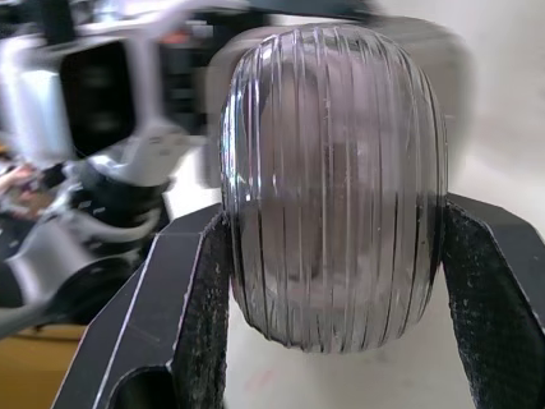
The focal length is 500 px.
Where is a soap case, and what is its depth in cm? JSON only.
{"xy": [333, 187], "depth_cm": 8.4}
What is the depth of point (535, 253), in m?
0.07
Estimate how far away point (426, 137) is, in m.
0.09
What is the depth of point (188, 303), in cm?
6.4
